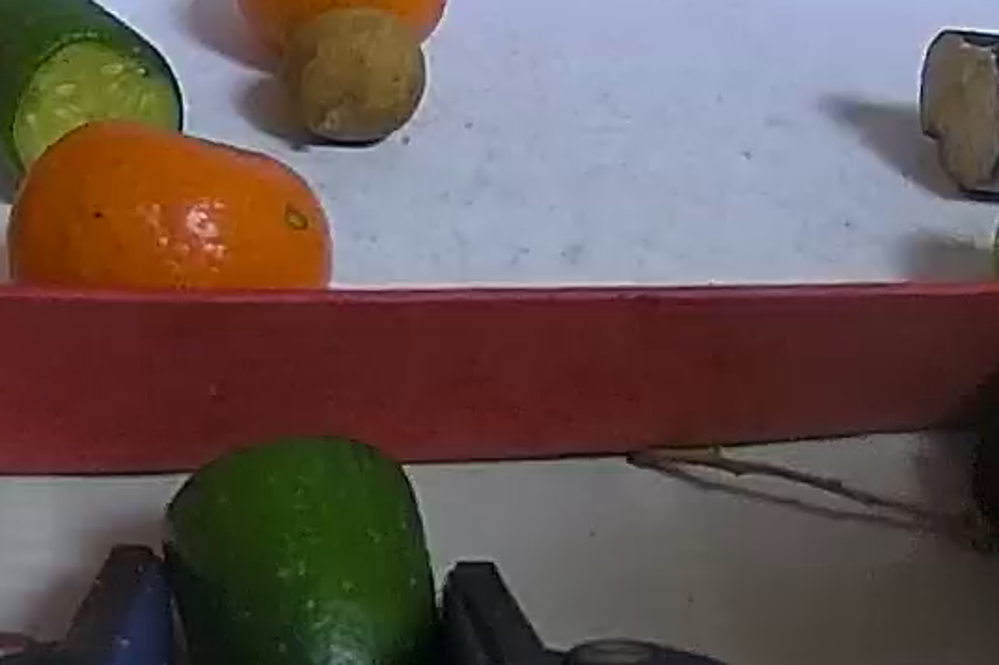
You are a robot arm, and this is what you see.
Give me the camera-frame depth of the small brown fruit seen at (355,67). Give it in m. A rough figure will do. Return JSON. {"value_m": 0.25}
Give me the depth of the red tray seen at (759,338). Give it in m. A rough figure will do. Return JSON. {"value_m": 0.19}
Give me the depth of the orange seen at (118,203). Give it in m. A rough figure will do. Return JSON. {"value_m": 0.18}
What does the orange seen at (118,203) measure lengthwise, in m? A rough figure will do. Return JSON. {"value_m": 0.04}
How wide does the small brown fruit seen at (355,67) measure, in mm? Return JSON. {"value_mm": 26}
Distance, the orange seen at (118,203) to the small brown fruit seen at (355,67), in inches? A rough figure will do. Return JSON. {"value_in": 3}
